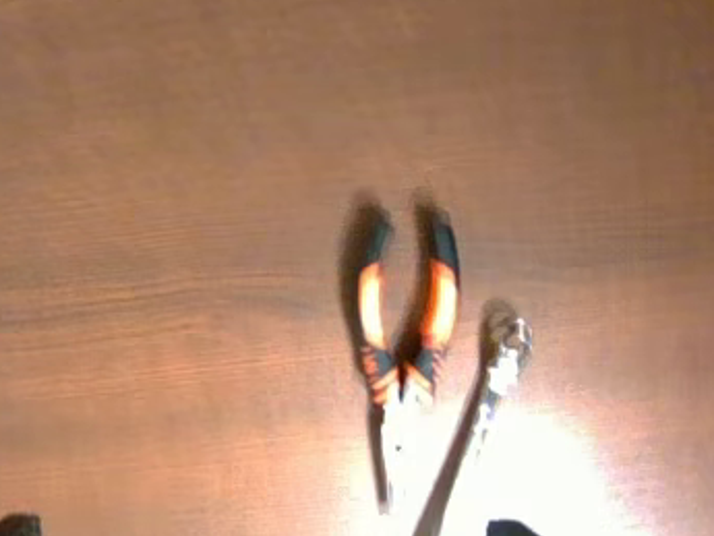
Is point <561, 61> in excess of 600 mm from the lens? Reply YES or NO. NO
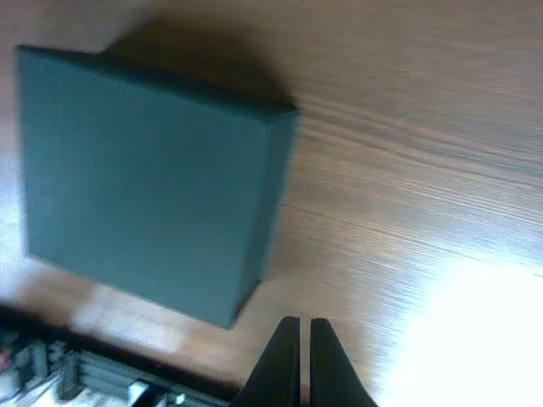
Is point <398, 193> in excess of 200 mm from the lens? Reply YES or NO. YES
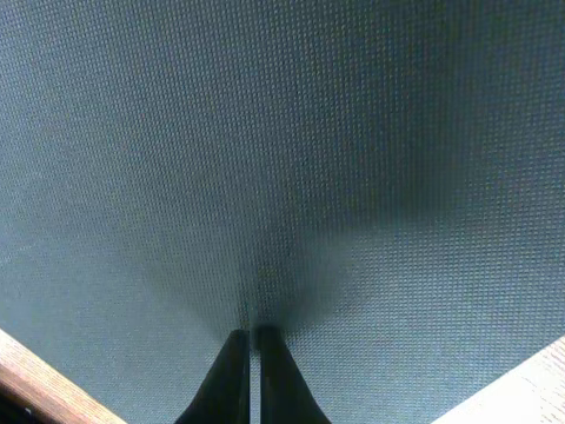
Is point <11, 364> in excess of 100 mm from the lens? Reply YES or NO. YES
